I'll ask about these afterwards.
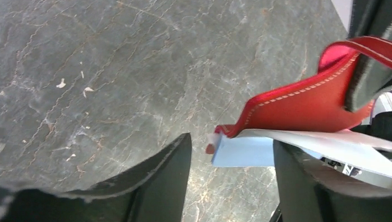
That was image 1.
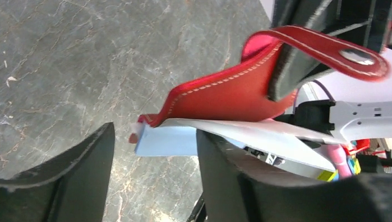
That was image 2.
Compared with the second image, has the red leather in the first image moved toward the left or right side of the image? Right
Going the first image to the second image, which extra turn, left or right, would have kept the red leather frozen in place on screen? Left
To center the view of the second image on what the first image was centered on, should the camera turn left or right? Left
